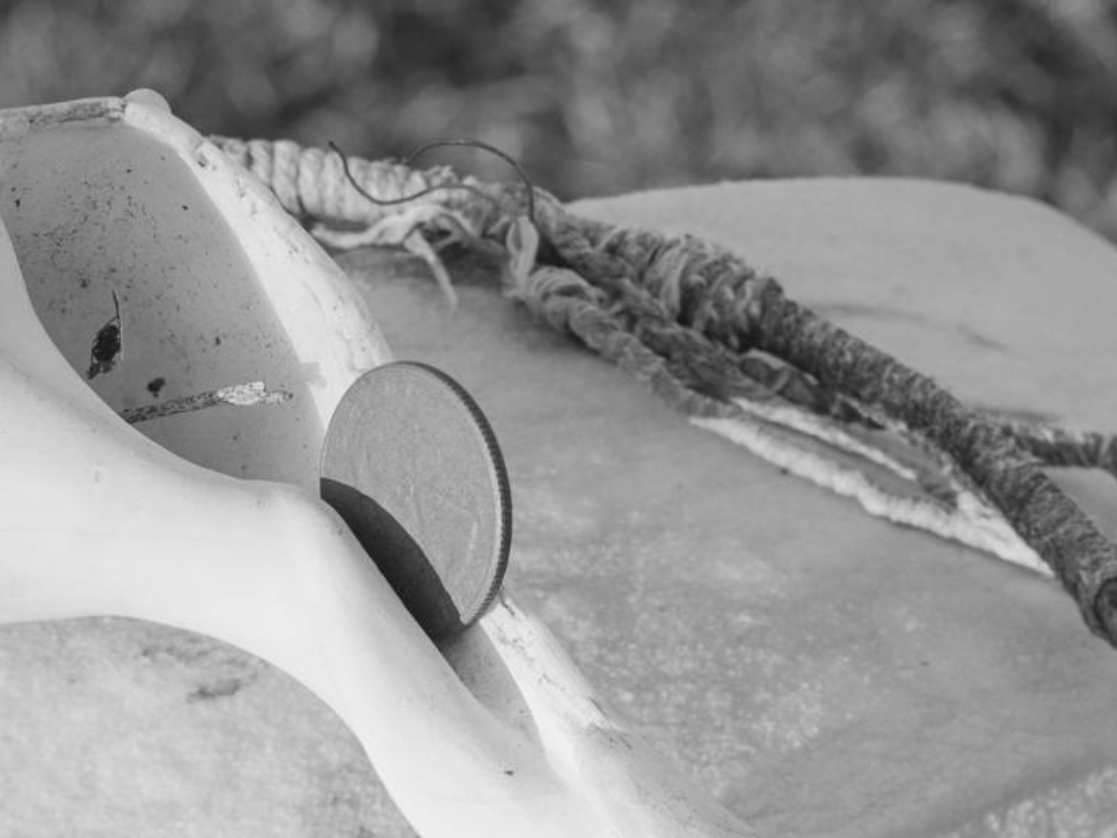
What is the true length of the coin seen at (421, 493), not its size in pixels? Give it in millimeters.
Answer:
Approximately 24 millimeters.
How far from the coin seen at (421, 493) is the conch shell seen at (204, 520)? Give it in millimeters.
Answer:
Approximately 21 millimeters.
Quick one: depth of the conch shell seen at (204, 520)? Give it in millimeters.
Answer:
Approximately 379 millimeters.
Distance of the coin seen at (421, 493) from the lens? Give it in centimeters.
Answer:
Approximately 37.1 centimeters.
